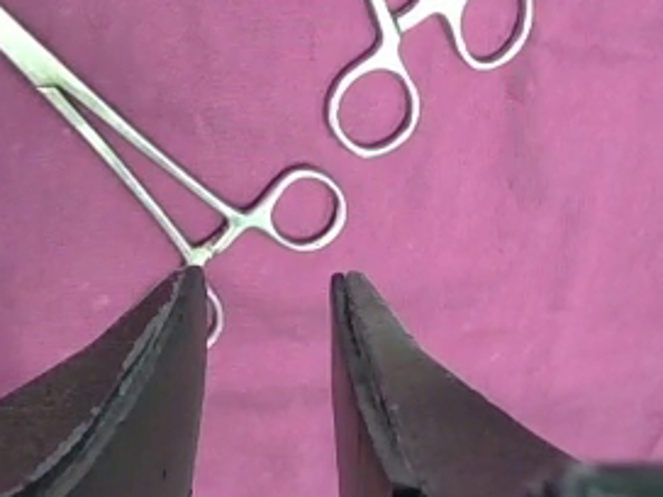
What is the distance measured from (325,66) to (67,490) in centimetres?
19.5

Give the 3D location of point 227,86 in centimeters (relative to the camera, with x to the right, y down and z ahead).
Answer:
(-2.6, -4.1, 24.0)

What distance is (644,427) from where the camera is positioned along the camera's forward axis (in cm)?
43.6

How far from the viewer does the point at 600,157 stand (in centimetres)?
32.5

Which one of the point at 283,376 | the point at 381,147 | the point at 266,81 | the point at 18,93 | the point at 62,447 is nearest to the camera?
the point at 62,447

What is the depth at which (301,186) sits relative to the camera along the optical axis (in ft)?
0.881

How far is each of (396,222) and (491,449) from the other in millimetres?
214

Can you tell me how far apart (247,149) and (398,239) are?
67mm

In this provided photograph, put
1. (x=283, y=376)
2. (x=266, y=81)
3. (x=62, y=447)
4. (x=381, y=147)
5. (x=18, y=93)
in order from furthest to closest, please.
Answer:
(x=283, y=376)
(x=381, y=147)
(x=266, y=81)
(x=18, y=93)
(x=62, y=447)

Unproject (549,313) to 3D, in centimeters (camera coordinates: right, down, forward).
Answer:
(8.0, 2.3, 35.6)

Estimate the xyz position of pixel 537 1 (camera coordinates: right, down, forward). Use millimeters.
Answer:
(59, -72, 275)

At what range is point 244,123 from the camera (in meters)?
0.249

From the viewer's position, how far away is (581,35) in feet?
0.951

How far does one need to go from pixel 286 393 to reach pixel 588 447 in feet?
0.561

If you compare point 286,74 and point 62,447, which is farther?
point 286,74

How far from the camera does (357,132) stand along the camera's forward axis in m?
0.268

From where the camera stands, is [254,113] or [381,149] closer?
[254,113]

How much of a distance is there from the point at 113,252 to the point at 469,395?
6.70 inches

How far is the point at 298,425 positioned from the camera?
1.055 feet

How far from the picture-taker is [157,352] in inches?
4.20

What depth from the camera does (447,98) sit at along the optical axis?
0.911 ft

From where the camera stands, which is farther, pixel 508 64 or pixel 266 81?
pixel 508 64

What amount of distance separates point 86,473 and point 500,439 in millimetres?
35
